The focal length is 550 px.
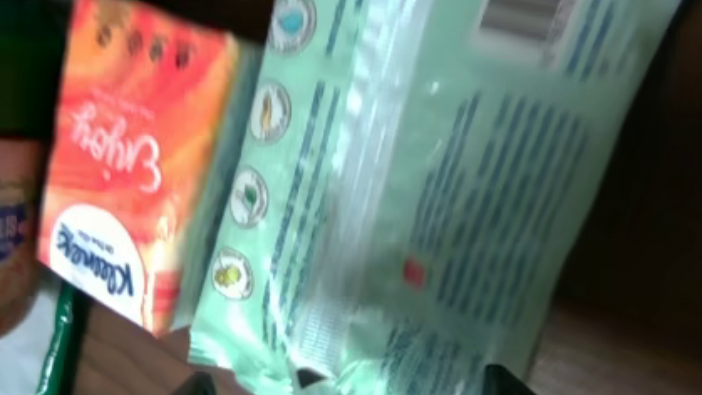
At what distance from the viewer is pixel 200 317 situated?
132 millimetres

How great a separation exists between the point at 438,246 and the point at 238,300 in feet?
0.163

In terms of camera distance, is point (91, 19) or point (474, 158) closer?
point (474, 158)

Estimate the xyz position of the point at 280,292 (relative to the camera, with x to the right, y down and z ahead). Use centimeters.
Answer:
(-1.6, 2.1, 11.9)

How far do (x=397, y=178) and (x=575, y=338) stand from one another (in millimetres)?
52

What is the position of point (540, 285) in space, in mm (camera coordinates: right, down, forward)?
(35, 17, 102)

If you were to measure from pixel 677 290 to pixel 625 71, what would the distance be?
0.045 m

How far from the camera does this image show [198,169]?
0.121 meters

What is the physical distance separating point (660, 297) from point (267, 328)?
82 mm

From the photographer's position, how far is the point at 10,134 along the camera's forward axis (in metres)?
0.135

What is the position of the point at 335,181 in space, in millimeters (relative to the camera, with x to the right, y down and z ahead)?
(-3, -3, 111)

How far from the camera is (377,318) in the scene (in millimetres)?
112

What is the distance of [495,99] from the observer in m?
0.097

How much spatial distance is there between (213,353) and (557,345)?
3.29 inches

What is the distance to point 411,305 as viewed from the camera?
10.8 cm

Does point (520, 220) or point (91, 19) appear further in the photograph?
point (91, 19)

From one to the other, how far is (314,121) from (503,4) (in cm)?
4.2

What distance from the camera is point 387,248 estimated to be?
108 mm

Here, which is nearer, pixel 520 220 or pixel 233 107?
pixel 520 220

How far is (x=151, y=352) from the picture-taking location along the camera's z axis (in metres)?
0.166

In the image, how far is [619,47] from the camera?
92 mm
